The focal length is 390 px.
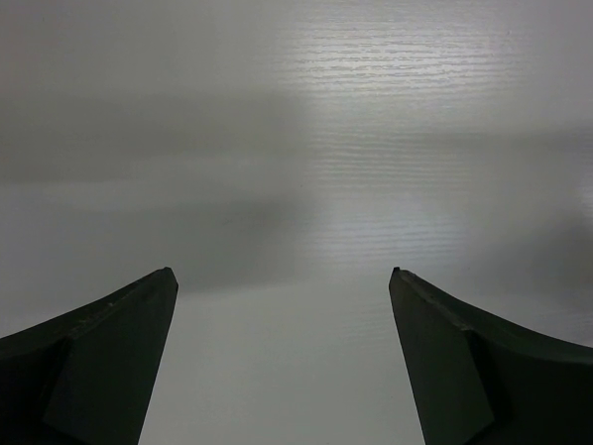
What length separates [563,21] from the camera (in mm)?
184

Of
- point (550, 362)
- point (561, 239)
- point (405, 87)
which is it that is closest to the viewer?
point (550, 362)

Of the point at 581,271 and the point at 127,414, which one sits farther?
the point at 581,271

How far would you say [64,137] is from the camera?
0.568ft

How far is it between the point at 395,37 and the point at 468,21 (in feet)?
0.12

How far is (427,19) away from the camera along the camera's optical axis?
17.5 centimetres

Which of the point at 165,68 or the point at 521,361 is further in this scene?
the point at 165,68

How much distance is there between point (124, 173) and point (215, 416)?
17.0 cm

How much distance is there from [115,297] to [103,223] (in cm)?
9.5

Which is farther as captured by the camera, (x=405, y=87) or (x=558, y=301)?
(x=558, y=301)

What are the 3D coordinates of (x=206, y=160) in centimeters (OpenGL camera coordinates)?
(-4.3, 3.0, -18.6)

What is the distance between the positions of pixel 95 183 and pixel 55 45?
0.06 metres

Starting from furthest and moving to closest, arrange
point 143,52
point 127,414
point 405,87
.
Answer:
point 405,87 > point 143,52 > point 127,414

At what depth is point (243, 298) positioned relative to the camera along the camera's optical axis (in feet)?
0.72

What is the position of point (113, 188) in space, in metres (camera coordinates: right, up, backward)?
(-0.087, 0.016, -0.185)

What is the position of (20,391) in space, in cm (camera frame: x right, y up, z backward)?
(-4.8, -2.9, -6.6)

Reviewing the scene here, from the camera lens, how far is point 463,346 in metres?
0.08

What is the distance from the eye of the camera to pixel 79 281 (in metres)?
0.20

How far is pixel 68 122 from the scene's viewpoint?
0.17 m

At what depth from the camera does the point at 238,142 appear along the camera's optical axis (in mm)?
185

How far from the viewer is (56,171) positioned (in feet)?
0.59

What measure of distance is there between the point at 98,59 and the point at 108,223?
7.5cm

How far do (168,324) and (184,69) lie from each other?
10.8cm
